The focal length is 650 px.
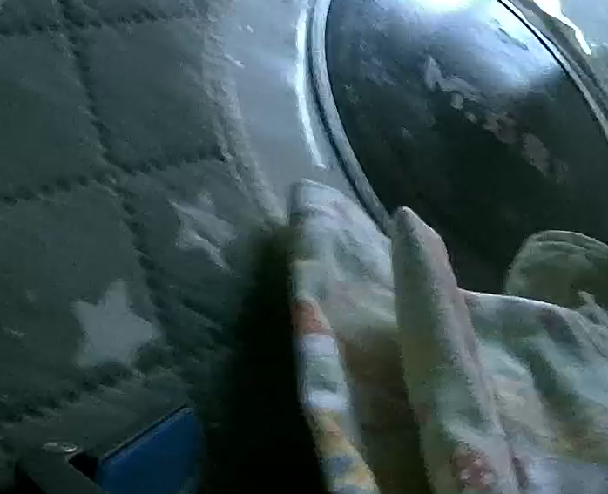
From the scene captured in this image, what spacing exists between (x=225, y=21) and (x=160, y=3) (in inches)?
1.04

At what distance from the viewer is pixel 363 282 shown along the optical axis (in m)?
0.194

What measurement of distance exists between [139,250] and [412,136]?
0.465 feet

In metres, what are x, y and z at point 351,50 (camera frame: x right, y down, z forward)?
(0.019, -0.085, 0.273)

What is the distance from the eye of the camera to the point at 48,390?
15.0 centimetres

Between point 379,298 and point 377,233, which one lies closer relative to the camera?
point 379,298

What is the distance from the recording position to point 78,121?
18.3 cm

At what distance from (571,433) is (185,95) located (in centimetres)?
18.1

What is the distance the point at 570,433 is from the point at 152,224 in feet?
0.531

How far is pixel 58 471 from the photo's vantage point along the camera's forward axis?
90 mm

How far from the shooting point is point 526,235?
294mm

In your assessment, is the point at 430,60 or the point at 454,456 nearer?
the point at 454,456

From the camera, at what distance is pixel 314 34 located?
26.2 centimetres

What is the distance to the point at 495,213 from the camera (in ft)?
0.938

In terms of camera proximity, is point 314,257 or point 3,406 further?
point 314,257

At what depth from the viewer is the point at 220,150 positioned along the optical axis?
0.209 meters

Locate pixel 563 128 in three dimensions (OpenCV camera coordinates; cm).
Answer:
(15.2, -7.1, 36.0)
